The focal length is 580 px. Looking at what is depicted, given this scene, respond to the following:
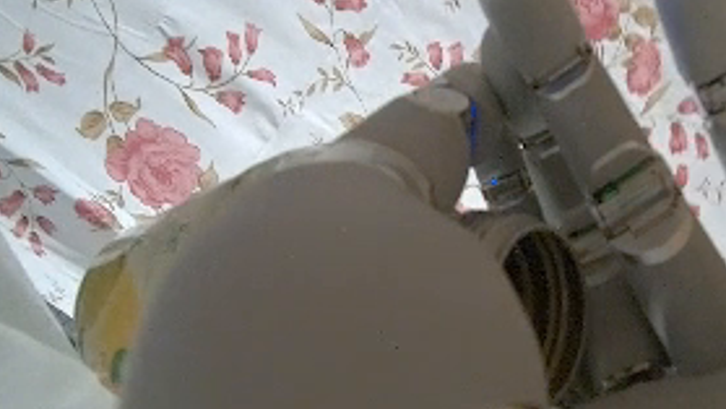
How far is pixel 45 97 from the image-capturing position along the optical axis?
620mm

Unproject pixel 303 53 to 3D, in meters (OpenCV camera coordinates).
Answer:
(-0.045, -0.120, 0.541)

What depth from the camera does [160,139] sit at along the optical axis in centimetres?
60.7

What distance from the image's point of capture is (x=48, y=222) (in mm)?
692

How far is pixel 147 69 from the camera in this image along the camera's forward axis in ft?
1.92

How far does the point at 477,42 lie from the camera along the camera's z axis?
49.4 cm

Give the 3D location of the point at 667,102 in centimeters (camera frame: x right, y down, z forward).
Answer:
(26.6, -8.4, 46.4)

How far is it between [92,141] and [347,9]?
27.4 cm

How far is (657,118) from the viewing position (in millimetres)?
472

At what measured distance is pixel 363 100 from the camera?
542 millimetres

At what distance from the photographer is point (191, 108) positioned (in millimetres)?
590

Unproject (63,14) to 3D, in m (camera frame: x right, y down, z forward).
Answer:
(-0.244, -0.149, 0.588)

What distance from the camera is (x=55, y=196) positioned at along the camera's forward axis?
2.279 ft
